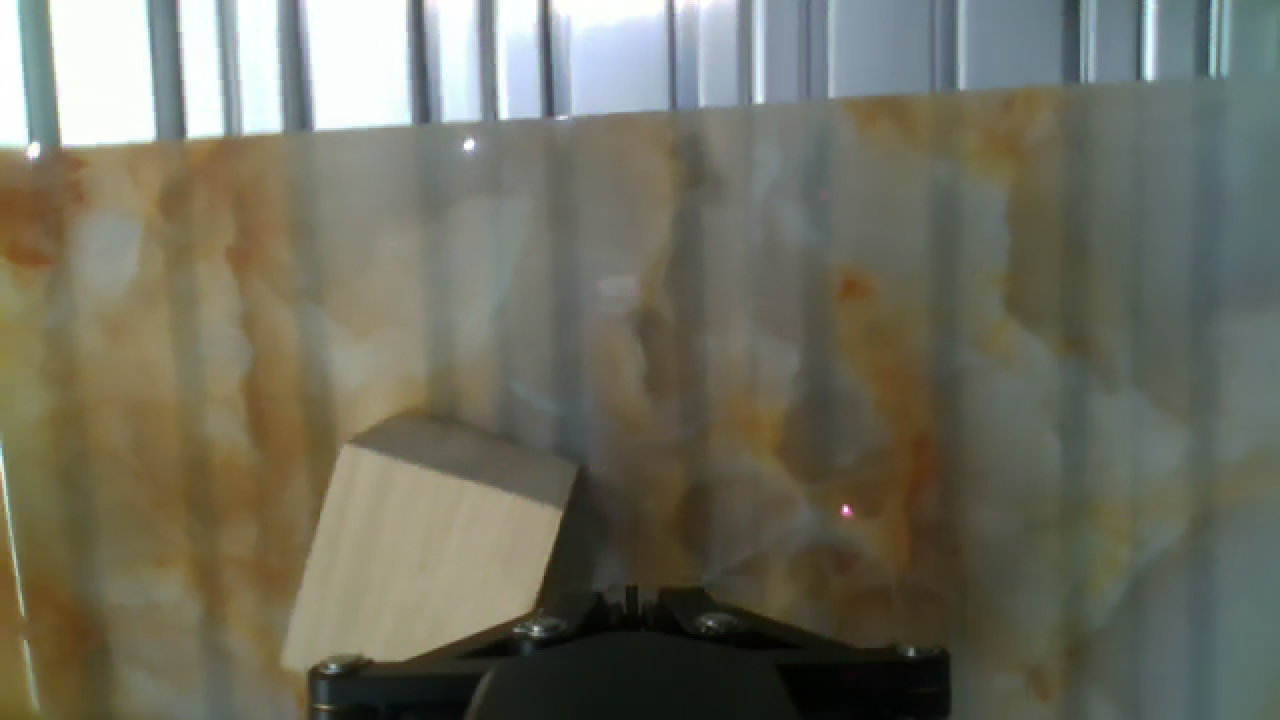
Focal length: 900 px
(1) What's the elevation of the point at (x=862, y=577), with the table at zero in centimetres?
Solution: 0.0 cm
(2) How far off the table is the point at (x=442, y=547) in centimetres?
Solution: 5.7 cm
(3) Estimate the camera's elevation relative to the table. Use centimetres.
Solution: 28.5 cm
